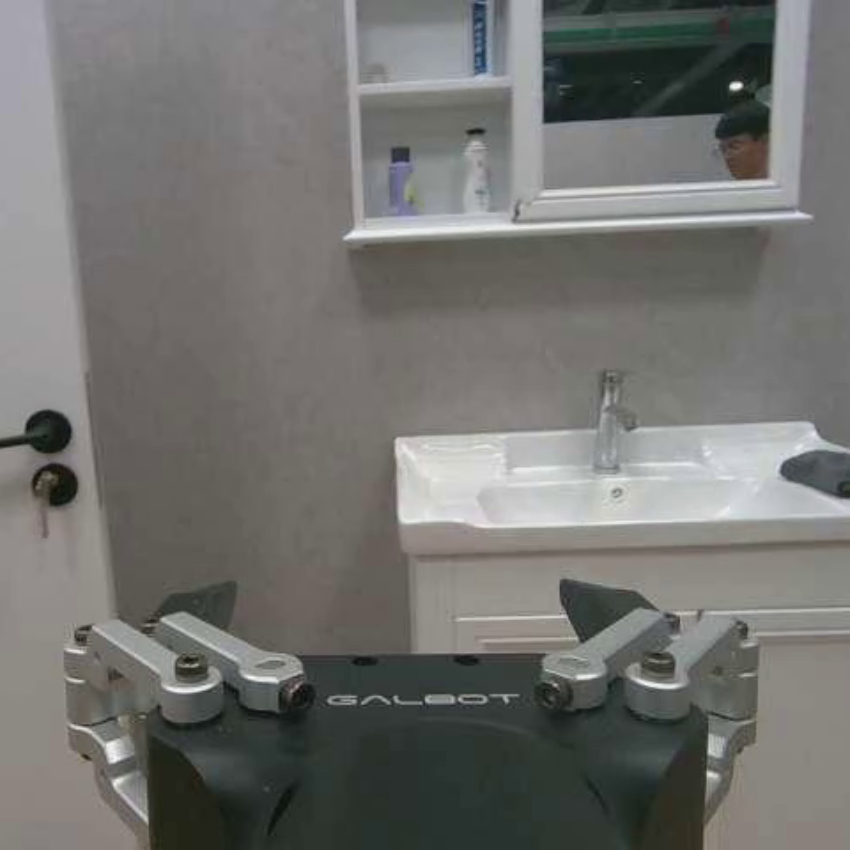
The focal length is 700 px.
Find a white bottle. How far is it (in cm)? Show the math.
Location: (477, 177)
Opposite edges: (477, 128), (477, 213)
Span in the image = 213 − 128 = 85 px
Physical span ≈ 15.0 cm
Depth = focal length × physical span / span in the image = 700 × 15.0 / 85 = 123.5 cm
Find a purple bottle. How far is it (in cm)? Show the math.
Location: (402, 193)
Opposite edges: (403, 147), (403, 215)
Span in the image = 215 − 147 = 68 px
Physical span ≈ 11.7 cm
Depth = focal length × physical span / span in the image = 700 × 11.7 / 68 = 120.4 cm
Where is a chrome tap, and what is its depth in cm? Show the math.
Location: (615, 417)
Opposite edges: (613, 472), (620, 372)
Span in the image = √((620 − 613)² + (472 − 372)²) = 100 px
Physical span ≈ 18.9 cm
Depth = focal length × physical span / span in the image = 700 × 18.9 / 100 = 132.3 cm
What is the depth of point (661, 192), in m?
1.176
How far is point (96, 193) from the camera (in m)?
1.323
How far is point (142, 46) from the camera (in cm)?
127.5
